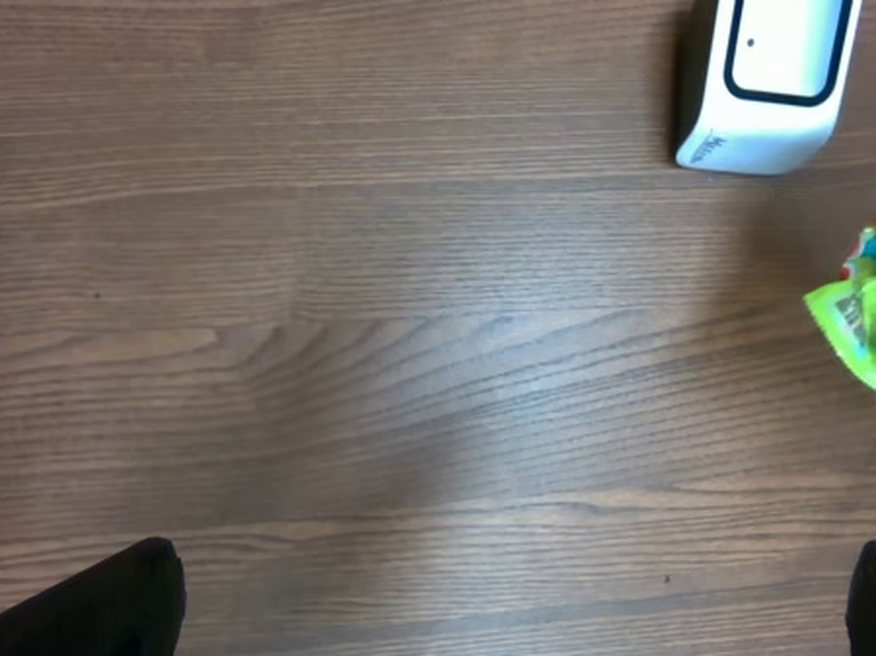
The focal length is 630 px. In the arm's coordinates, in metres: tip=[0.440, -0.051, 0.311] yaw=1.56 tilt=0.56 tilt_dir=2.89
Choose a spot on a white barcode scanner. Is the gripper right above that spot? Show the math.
White barcode scanner: at (766, 51)
Going straight down, the gripper lands at: (432, 443)
Gap right in the image ≈ 0.189 m
Gap up in the image ≈ 0.238 m
Image right, in the arm's axes = (cos(yaw), sin(yaw)) = (cos(1.56), sin(1.56)) = (0.011, 1.000)
Image up, in the arm's axes = (-sin(yaw), cos(yaw)) = (-1.000, 0.011)
Move = gap right · image right + gap up · image up = 0.189 · (0.011, 1.000) + 0.238 · (-1.000, 0.011) = (-0.236, 0.192) m
Target = tip + move = (0.440, -0.051) + (-0.236, 0.192) = (0.204, 0.141) m
Length of the move = √((-0.236)² + 0.192²) = 0.304 m
Lined up (within 0.02 m)? 0.304 ≥ 0.02, so no
